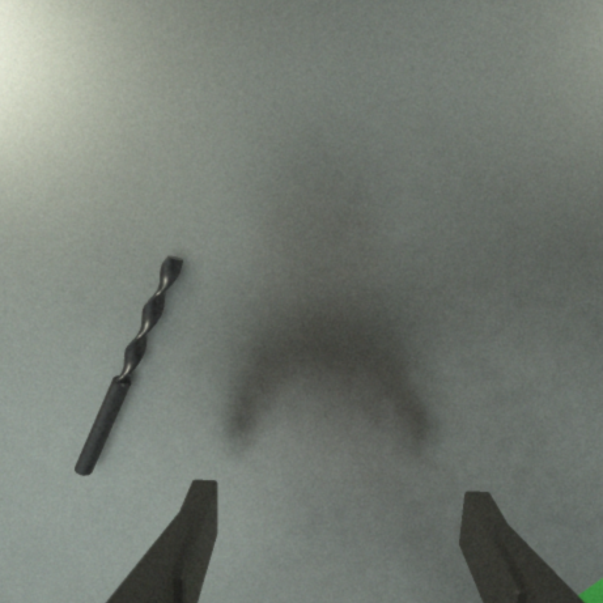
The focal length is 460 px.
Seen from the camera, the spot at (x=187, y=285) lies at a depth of 13.3 cm.
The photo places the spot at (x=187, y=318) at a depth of 13.5 cm.
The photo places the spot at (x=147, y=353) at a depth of 13.7 cm.
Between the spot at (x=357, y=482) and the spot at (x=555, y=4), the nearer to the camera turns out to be the spot at (x=555, y=4).
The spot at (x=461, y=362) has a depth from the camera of 13.6 cm.
